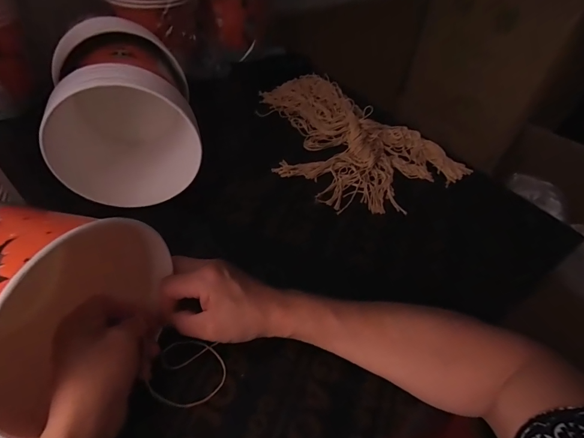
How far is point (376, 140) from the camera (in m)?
0.546
